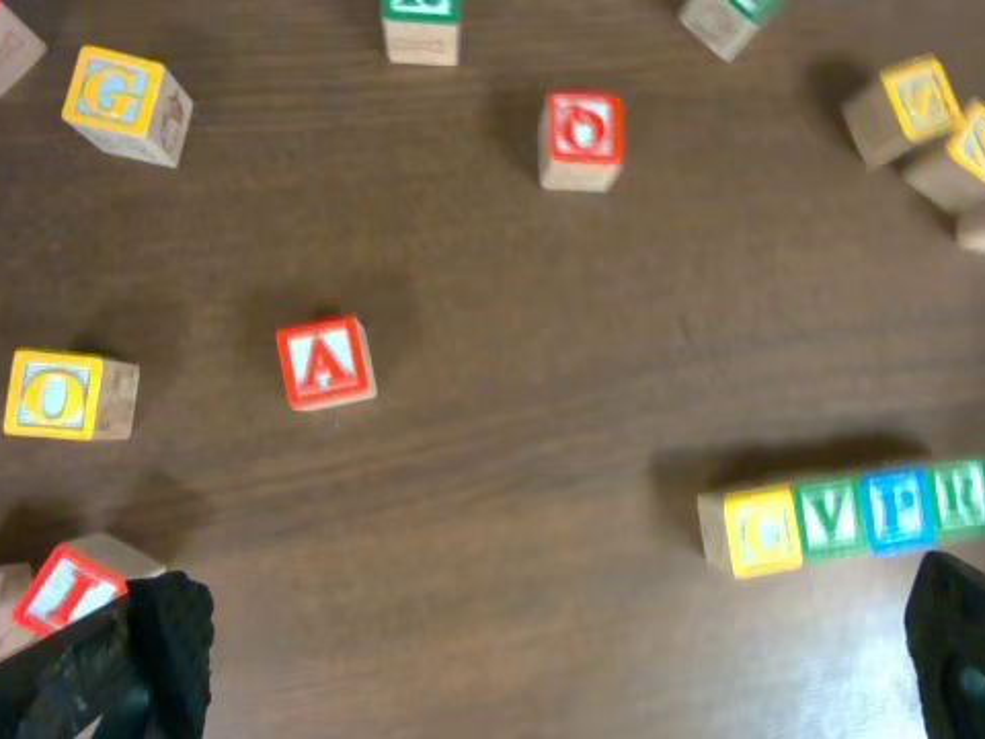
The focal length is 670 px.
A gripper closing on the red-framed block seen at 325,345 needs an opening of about 3.2 centimetres.
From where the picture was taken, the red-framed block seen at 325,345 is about 25.2 centimetres away.
